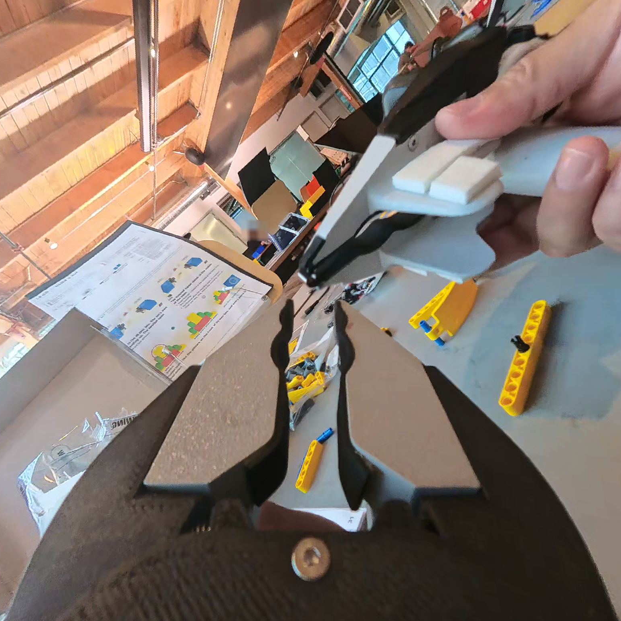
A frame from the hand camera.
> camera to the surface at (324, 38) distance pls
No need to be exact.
410cm.
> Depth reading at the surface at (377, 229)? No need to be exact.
16cm.
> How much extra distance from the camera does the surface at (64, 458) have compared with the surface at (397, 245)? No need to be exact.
25cm.
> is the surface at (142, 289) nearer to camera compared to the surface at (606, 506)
No.
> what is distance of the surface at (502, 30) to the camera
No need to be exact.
15cm.
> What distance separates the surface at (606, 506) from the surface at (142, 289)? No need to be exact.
72cm.
